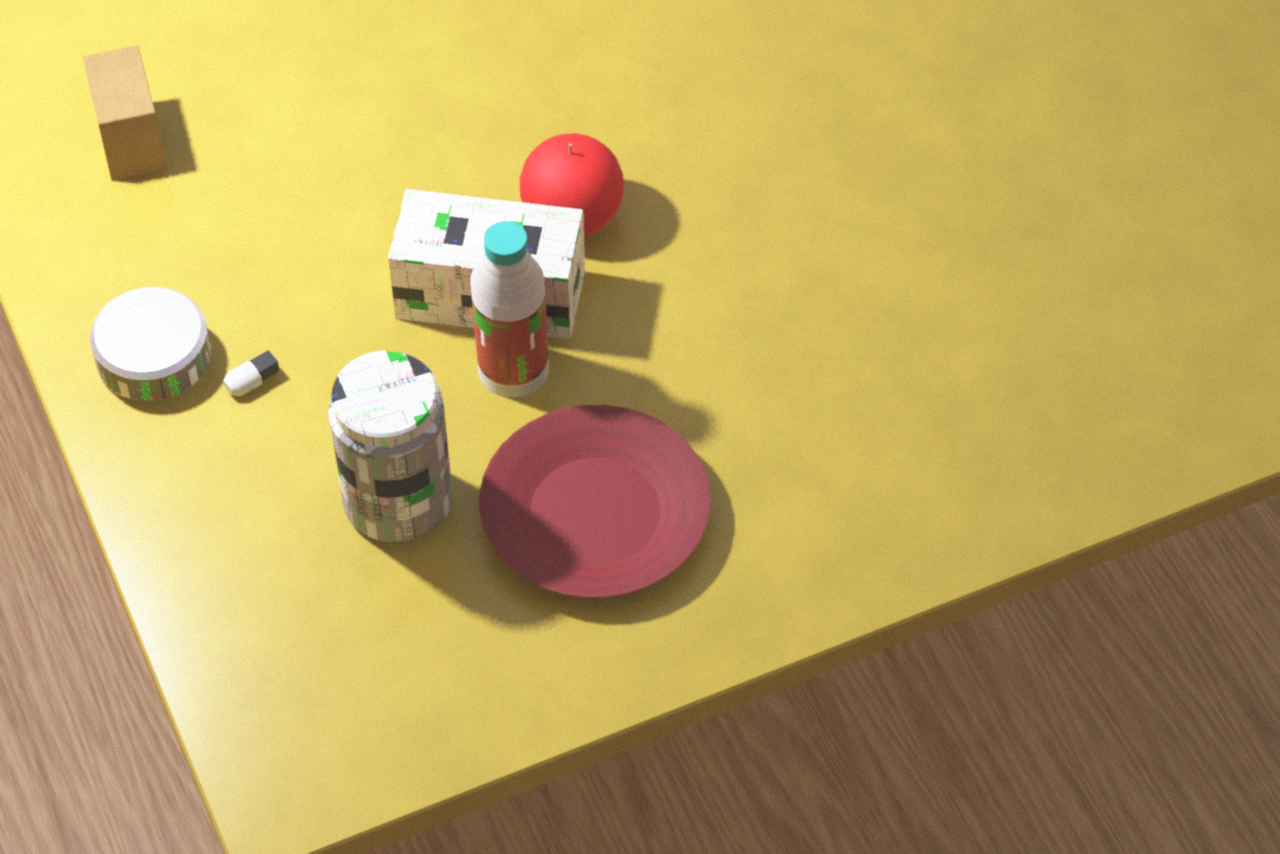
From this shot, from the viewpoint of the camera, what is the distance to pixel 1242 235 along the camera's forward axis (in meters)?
2.235

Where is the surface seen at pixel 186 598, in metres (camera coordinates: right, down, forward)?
(-0.317, 0.120, 2.050)

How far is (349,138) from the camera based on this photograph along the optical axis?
2295 mm

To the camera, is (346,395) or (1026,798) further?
(1026,798)

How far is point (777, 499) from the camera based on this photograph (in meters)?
2.097

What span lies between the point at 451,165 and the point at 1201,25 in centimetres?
61.6

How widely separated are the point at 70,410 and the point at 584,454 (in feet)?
1.242

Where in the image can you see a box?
(456, 246)

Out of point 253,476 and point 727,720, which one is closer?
point 253,476

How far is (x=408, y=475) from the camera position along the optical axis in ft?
6.584

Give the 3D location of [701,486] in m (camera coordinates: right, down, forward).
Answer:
(0.044, 0.042, 2.081)

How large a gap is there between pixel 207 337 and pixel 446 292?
0.178 metres

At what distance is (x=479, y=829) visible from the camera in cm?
270.4

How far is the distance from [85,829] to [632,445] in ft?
2.815

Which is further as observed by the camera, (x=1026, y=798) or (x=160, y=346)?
(x=1026, y=798)

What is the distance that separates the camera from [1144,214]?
2.248 m

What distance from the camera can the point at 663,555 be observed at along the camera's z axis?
2.054 meters

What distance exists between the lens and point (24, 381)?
9.850 ft
